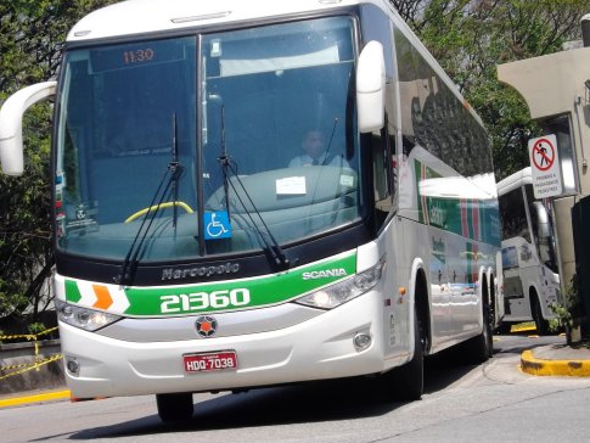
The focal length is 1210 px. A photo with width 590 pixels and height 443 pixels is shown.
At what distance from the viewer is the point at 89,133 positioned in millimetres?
10270

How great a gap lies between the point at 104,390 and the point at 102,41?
3.00 meters

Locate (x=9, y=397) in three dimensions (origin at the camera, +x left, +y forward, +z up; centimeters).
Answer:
(532, 2240, -327)

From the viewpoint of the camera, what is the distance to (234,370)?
32.1ft

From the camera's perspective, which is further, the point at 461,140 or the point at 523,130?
the point at 523,130

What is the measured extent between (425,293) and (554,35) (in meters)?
28.5

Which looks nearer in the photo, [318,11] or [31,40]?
[318,11]

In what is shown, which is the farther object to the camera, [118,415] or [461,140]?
[461,140]

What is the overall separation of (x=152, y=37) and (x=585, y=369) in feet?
18.5

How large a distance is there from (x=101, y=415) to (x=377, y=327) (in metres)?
5.77

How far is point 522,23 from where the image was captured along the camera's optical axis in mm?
38832

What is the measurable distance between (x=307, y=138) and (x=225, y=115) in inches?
28.1

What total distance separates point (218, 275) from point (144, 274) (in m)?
0.62

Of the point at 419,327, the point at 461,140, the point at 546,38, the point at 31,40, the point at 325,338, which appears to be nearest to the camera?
the point at 325,338

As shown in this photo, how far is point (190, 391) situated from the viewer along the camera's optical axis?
10004 millimetres

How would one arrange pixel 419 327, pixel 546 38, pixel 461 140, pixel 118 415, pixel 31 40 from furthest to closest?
1. pixel 546 38
2. pixel 31 40
3. pixel 461 140
4. pixel 118 415
5. pixel 419 327

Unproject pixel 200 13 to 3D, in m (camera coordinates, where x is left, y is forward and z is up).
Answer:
(0.82, 10.48, 1.80)

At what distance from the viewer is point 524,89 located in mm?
16095

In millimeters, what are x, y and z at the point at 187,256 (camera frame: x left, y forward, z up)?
(876, 9870, -284)

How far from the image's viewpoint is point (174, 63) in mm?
10269

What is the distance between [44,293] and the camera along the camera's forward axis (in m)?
31.7

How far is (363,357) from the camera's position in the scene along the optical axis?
32.0 ft

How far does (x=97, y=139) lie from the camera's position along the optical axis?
10253 mm
